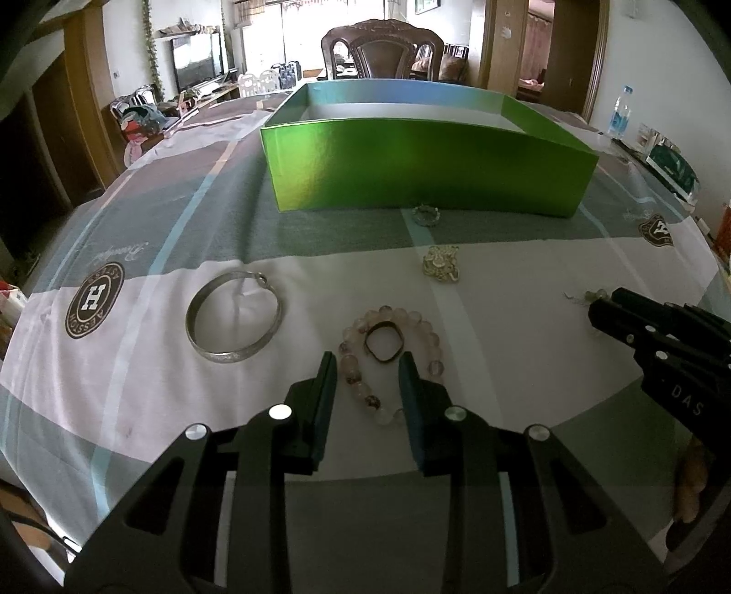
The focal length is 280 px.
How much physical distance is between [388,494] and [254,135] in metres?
0.416

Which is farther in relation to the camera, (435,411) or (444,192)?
(444,192)

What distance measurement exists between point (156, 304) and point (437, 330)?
18.0 cm

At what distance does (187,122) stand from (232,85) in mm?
4580

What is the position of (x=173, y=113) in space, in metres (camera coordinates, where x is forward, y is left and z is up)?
(2.145, 2.184, 2.000)

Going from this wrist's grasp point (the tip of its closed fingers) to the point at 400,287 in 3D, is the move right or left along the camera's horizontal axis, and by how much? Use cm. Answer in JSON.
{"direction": "right", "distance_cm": 2.1}

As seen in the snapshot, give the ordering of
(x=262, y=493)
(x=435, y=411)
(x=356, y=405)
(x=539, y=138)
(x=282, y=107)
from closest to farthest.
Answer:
(x=262, y=493) < (x=435, y=411) < (x=356, y=405) < (x=539, y=138) < (x=282, y=107)

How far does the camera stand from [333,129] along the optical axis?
0.519ft

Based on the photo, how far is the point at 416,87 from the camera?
29.0 centimetres

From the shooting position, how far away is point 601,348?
13.0 centimetres

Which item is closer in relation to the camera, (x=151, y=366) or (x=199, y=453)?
(x=199, y=453)

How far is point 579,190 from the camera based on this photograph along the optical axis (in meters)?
0.189

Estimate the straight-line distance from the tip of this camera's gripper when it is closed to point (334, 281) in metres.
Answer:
0.055

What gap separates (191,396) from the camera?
0.379ft

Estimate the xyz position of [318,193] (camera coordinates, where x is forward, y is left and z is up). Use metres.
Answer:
(0.197, 0.035, 0.071)

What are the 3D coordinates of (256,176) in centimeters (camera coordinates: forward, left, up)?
(24.9, 10.9, 11.3)

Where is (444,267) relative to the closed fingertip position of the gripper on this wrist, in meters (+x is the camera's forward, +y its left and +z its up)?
(0.034, -0.047, 0.048)

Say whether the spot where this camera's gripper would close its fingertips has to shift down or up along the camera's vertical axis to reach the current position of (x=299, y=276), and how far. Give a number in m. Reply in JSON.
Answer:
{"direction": "up", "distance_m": 0.043}

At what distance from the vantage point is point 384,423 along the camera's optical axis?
0.371 ft

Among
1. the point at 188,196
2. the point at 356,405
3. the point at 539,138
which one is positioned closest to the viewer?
the point at 356,405

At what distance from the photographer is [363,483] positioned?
0.314 feet

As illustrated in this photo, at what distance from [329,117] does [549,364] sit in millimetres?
349

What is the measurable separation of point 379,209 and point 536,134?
0.228 m

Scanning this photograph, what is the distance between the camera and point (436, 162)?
17.9cm

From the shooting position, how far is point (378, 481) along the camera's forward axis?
3.78 inches

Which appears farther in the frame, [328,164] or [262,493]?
[328,164]

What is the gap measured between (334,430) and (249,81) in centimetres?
521.2
